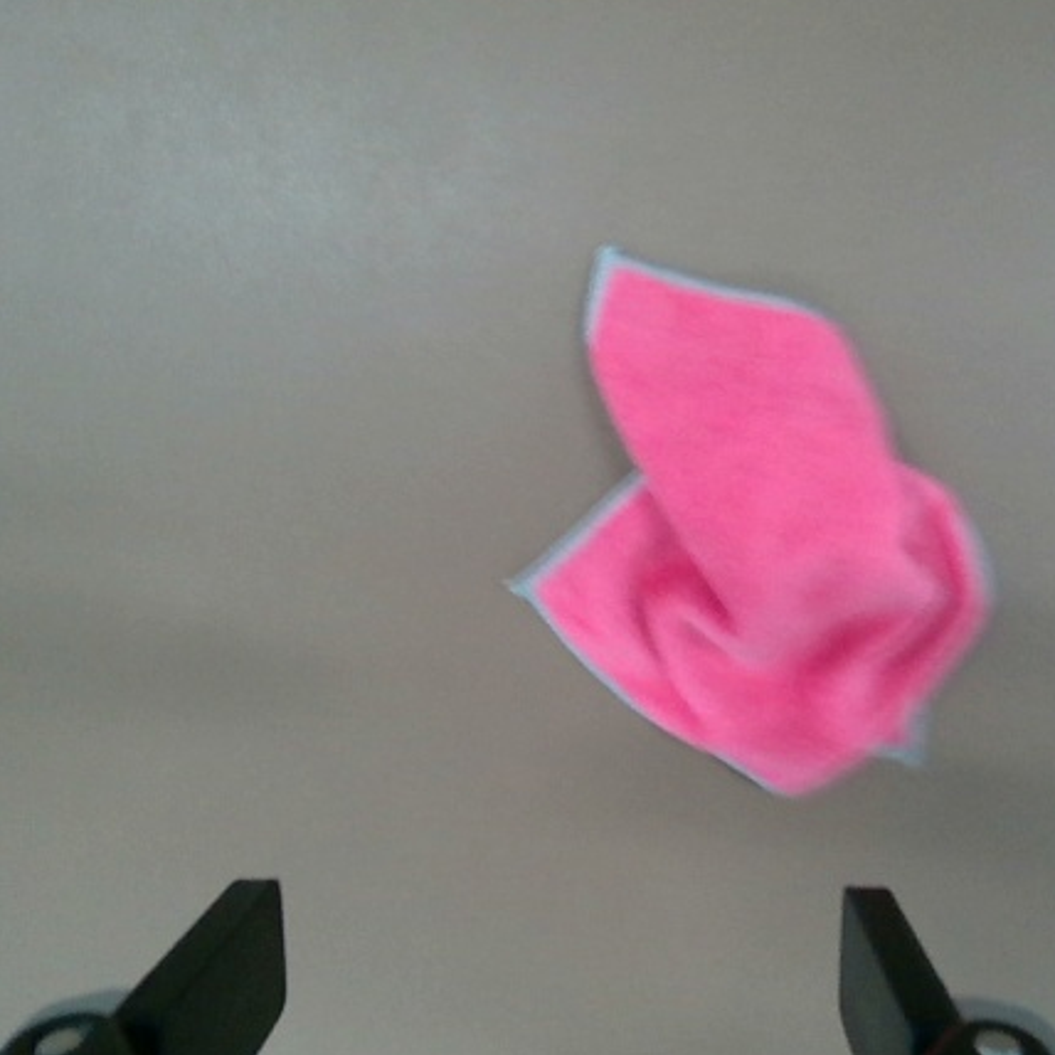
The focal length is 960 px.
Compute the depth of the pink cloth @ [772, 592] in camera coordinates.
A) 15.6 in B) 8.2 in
A) 15.6 in
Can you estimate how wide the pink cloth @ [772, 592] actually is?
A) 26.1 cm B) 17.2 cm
B) 17.2 cm
